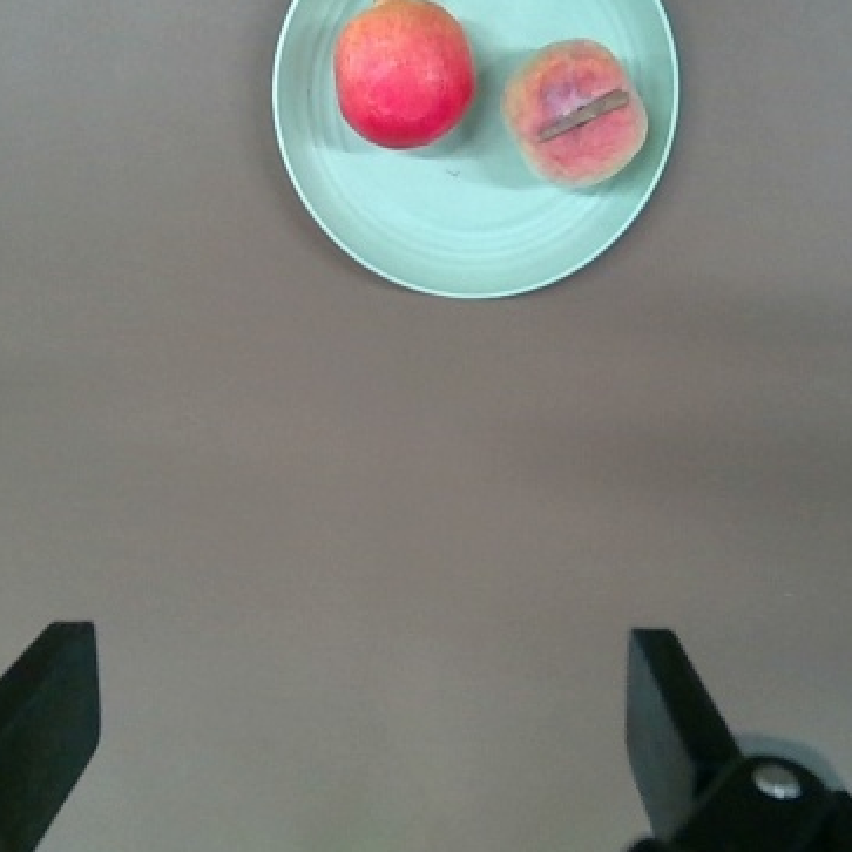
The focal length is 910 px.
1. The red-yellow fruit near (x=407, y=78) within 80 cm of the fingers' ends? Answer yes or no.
yes
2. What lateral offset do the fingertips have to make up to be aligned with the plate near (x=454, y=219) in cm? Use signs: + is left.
-2.8
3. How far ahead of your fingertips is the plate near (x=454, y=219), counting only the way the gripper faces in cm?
38.9
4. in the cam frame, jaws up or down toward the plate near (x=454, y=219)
up
